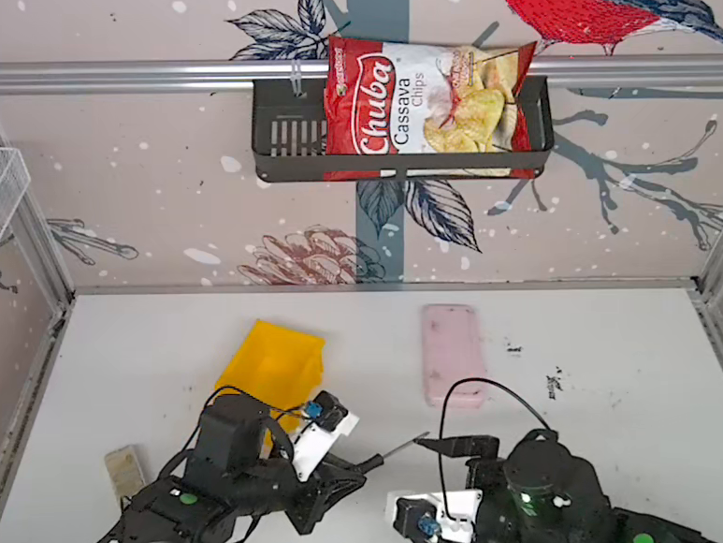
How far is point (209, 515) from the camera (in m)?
0.615
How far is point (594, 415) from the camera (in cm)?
106.9
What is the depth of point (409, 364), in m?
1.109
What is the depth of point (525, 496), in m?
0.562
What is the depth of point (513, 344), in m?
1.151
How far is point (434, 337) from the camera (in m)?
1.140
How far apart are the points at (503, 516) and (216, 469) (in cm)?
27.4
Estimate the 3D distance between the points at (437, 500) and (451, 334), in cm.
30.5
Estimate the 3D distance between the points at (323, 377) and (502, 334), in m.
0.324
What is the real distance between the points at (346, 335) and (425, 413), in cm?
18.6
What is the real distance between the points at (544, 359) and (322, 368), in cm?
37.3
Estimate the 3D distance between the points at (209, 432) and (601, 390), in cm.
69.5
